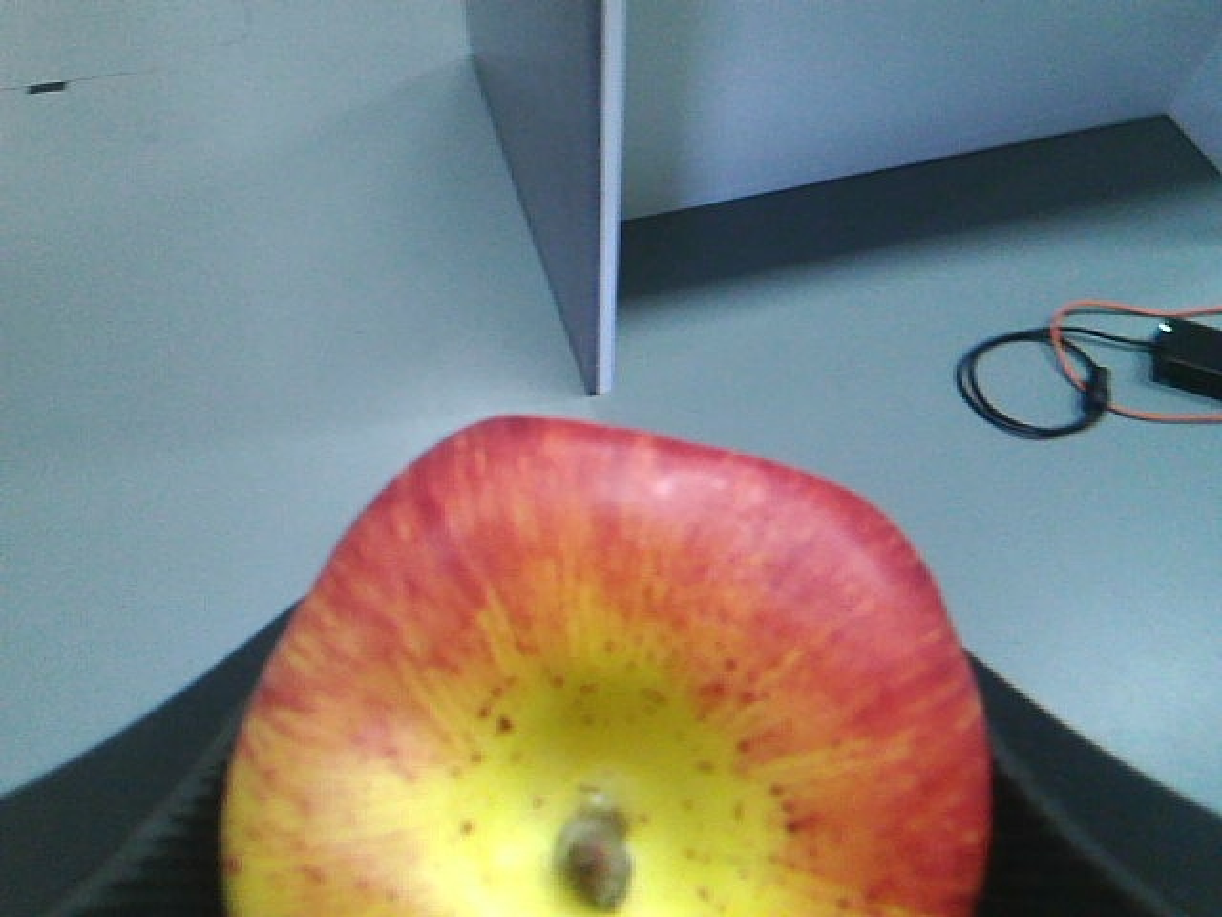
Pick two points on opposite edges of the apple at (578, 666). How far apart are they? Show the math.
Physical size ≈ 6.1 cm
Endpoints: (266, 666), (967, 666)
Size in pixels = 967 - 266 = 701 px
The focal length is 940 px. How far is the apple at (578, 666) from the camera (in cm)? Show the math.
Depth = focal length × physical size / size in pixels = 940 × 6.1 / 701 = 8.2 cm
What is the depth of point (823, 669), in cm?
7.9
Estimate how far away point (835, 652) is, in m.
0.079
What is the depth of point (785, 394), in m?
1.322
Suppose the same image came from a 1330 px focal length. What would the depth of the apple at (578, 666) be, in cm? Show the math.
Depth = focal length × physical size / size in pixels = 1330 × 6.1 / 701 = 11.6 cm
